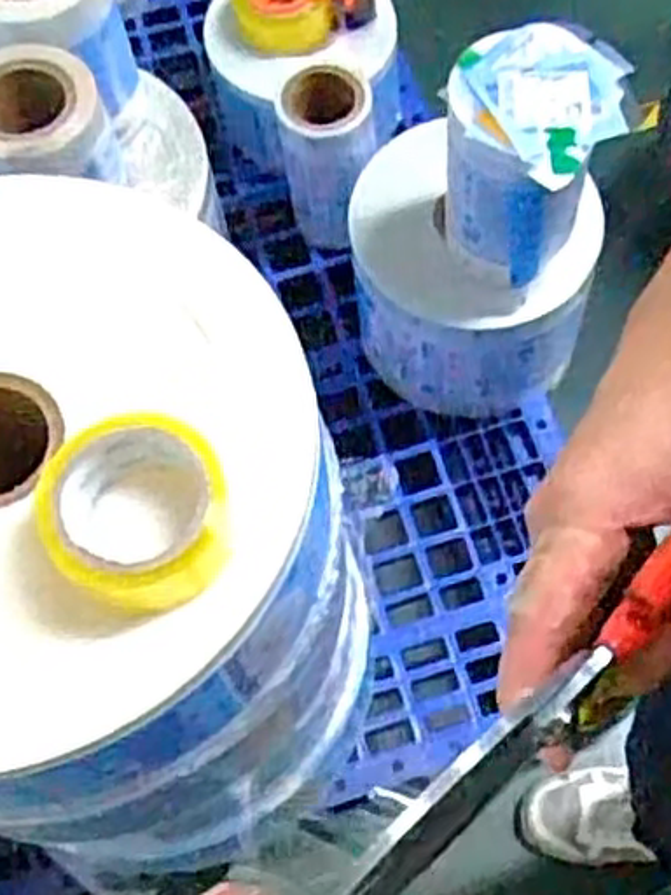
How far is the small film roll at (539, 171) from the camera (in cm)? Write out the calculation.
Endpoints: (532, 22), (532, 281)
Physical size ≈ 25.0 cm
Size in pixels = 281 - 22 = 259 px
Focal length ≈ 1120 px
Distance = focal length · physical size / size in pixels = 1120 · 25.0 / 259 = 108.1 cm
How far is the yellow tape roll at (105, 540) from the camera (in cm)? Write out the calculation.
Endpoints: (132, 413), (132, 614)
Physical size ≈ 11.4 cm
Size in pixels = 614 - 413 = 201 px
Distance = focal length · physical size / size in pixels = 1120 · 11.4 / 201 = 63.5 cm
